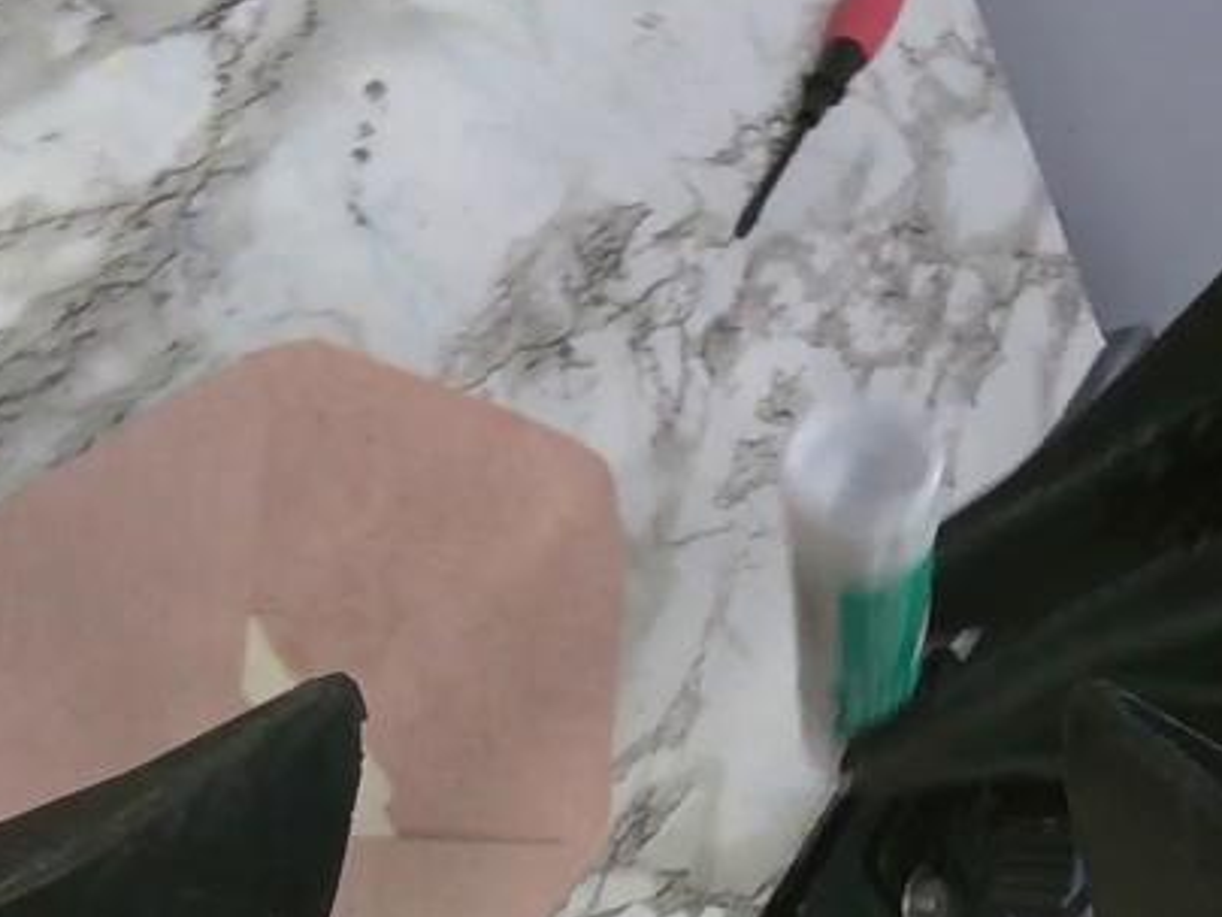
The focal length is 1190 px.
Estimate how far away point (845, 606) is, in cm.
15.0
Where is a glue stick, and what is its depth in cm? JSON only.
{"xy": [863, 461], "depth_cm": 14.0}
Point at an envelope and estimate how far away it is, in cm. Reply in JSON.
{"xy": [325, 512], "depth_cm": 28.8}
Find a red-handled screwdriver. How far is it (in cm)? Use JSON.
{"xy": [869, 7], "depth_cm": 47.8}
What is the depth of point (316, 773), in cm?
13.1
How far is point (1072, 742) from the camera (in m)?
0.146
